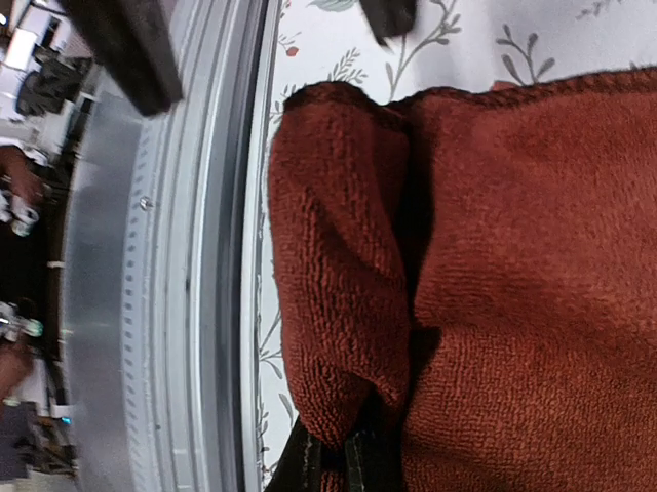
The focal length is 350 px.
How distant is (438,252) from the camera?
75 mm

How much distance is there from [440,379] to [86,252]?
0.432 metres

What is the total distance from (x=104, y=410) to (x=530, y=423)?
1.235ft

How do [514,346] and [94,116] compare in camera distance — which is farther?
[94,116]

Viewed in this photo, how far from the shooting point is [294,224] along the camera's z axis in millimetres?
72

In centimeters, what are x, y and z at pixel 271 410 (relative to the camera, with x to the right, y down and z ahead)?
(-2.4, 6.7, 12.9)

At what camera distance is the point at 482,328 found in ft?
0.242

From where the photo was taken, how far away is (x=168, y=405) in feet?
0.602

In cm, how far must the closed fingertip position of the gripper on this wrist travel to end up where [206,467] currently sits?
11.7

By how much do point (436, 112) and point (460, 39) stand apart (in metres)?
0.036

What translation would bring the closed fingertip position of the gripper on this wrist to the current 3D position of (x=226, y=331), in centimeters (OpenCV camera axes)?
(-5.6, -0.6, 8.1)

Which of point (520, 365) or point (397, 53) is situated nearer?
point (520, 365)

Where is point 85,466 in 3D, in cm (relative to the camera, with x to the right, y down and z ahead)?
(-38.1, 34.8, 37.4)

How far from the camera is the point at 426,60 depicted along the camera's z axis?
0.103 meters

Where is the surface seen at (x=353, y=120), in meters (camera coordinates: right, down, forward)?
(0.005, -0.026, 0.070)

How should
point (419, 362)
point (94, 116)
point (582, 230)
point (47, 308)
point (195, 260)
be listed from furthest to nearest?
point (47, 308)
point (94, 116)
point (195, 260)
point (419, 362)
point (582, 230)

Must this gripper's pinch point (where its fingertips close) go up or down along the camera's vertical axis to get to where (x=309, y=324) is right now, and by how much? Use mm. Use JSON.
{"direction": "up", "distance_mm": 36}

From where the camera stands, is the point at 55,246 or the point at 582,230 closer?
the point at 582,230

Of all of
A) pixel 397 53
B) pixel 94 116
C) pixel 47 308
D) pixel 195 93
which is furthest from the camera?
pixel 47 308

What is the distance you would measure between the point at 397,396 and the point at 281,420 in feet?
0.220

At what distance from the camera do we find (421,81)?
104 mm

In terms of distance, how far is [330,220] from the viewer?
0.071 meters

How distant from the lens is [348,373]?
0.238 ft

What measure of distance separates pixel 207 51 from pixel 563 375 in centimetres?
25.9

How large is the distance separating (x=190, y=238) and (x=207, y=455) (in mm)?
121

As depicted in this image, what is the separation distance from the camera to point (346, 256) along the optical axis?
72mm

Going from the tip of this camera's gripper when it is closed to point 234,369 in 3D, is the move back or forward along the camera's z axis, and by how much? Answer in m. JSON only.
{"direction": "forward", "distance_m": 0.079}
